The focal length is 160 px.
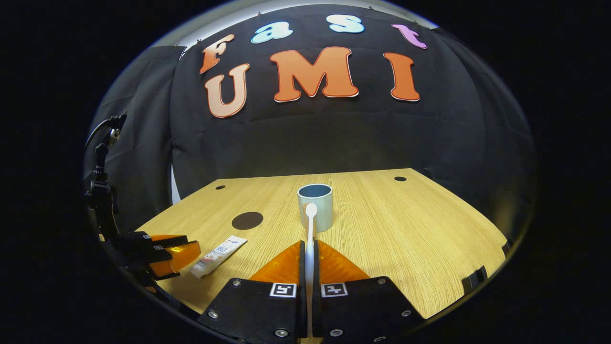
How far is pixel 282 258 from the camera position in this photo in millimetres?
109

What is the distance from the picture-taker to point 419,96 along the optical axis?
18.14 inches

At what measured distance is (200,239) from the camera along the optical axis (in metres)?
0.28

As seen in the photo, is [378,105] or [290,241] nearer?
[290,241]

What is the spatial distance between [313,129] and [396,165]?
0.45m

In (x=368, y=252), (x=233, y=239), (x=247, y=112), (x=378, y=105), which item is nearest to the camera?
(x=368, y=252)

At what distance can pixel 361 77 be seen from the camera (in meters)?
0.48

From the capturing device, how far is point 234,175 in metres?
0.80

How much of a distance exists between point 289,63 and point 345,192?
648mm

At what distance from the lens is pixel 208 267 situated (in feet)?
0.61

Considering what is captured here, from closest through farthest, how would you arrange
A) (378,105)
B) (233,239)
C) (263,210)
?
(233,239) < (263,210) < (378,105)

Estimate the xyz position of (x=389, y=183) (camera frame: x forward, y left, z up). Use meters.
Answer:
(0.532, -0.320, -0.031)

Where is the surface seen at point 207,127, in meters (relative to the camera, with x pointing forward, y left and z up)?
(0.666, 0.541, 0.299)

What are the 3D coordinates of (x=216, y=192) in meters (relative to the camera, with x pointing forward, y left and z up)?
(0.596, 0.403, -0.082)

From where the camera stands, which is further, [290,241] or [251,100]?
[251,100]

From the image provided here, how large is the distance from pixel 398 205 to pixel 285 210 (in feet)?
1.07

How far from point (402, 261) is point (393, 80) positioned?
72.4 cm

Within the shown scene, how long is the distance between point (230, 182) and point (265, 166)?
20.8 centimetres

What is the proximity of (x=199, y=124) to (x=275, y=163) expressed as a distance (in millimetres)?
522

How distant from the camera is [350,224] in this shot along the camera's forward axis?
331 millimetres

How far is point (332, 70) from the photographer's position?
0.48 metres

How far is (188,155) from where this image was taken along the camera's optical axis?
70.7 cm

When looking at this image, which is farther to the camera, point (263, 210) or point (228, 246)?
point (263, 210)
